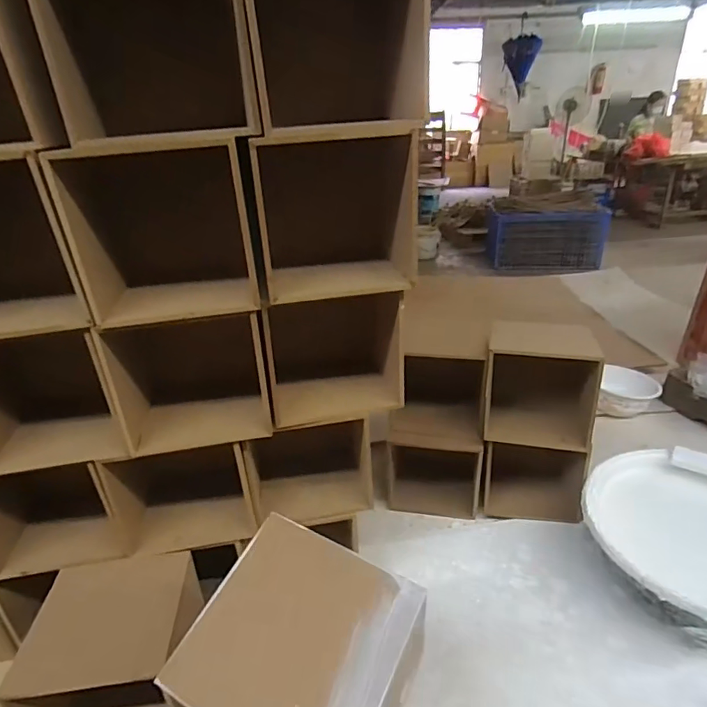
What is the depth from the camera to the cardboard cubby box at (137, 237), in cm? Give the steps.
Opposite edges: (67, 241), (246, 219)
True size parallel to the image plane: about 14.0 cm
Size in pixels = sqrt((246 - 67)^2 + (241 - 219)^2) = 180 px
Focal length: about 480 px
Depth = focal length * true size / size in pixels = 480 * 14.0 / 180 = 37.3 cm
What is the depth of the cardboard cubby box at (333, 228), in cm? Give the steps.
Opposite edges: (330, 139), (330, 299)
True size parallel to the image plane: about 12.4 cm
Size in pixels = 299 - 139 = 160 px
Depth = focal length * true size / size in pixels = 480 * 12.4 / 160 = 37.2 cm
